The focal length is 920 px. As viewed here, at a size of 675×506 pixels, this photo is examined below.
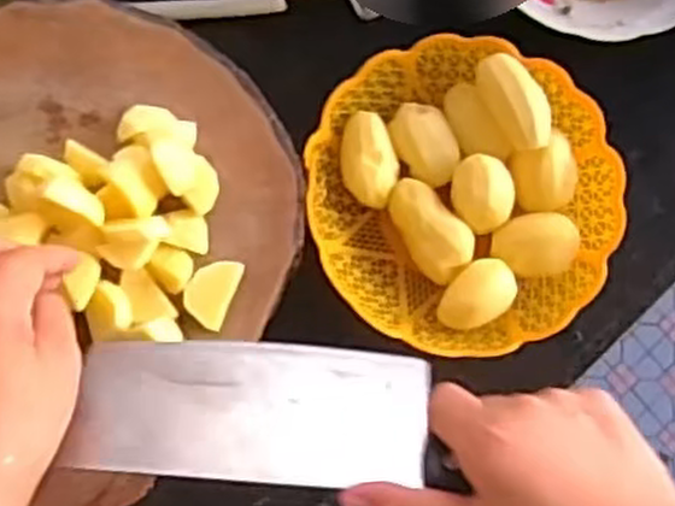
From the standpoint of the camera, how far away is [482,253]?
0.60 metres

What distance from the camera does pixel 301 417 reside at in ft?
1.54

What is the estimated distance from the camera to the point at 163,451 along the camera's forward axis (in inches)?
17.96

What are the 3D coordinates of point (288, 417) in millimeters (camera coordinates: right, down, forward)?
(-24, 83, 470)

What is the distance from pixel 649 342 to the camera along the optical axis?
1.39 metres

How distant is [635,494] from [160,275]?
0.971ft

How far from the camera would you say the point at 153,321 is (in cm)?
54.7

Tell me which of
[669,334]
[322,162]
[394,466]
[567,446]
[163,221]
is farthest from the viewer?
[669,334]

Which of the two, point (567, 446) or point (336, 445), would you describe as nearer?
point (567, 446)

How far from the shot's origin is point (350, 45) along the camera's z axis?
64.7 cm

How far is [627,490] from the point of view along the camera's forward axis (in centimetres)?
38.3

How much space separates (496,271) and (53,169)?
10.75 inches

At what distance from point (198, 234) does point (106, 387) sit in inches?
4.73

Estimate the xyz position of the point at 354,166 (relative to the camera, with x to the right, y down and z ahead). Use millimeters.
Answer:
(11, -55, 591)

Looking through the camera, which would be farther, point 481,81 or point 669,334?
point 669,334

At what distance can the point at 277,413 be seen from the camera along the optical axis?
472mm

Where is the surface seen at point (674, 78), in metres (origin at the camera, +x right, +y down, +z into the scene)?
(0.236, -0.123, 0.629)

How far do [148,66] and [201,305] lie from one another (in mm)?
149

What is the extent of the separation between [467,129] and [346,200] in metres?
0.09

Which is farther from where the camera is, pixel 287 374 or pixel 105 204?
pixel 105 204

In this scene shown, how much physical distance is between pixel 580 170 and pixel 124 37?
304 millimetres

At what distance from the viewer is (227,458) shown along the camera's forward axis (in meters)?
0.46

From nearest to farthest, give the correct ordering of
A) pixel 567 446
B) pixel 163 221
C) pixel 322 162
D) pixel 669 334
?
1. pixel 567 446
2. pixel 163 221
3. pixel 322 162
4. pixel 669 334
